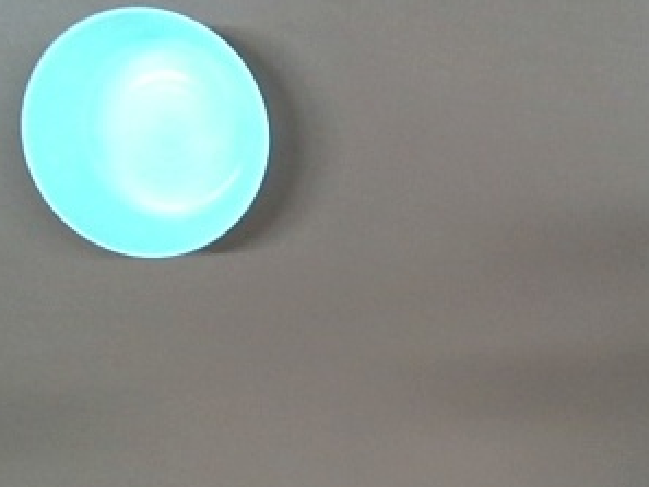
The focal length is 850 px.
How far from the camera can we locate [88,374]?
0.481 m

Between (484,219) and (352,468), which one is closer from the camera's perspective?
(484,219)

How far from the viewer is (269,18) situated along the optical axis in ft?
1.440

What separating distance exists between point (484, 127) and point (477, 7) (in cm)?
6.1

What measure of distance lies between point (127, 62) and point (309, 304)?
0.515 ft

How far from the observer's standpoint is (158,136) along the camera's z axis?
449 mm

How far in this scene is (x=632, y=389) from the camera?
461 millimetres

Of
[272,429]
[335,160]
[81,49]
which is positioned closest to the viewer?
[81,49]

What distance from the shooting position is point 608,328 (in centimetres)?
45.6

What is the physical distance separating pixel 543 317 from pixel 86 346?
25.4cm

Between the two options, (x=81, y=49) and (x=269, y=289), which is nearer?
(x=81, y=49)

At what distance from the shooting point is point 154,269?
1.535 feet

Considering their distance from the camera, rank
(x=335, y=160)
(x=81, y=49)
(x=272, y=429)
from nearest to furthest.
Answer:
(x=81, y=49) → (x=335, y=160) → (x=272, y=429)

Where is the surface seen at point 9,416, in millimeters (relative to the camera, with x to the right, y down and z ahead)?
(-179, 99, 489)

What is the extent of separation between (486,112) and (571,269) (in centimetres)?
9.7

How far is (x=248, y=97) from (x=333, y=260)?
0.099 metres

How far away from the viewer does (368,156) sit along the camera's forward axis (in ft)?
1.470

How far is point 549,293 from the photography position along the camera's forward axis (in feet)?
1.492

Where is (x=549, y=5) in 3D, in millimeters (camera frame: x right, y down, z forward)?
(115, -121, 428)

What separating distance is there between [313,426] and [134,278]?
0.425 feet

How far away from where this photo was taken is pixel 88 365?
481 mm

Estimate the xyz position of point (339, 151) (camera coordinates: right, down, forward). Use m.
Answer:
(0.009, -0.048, 0.449)
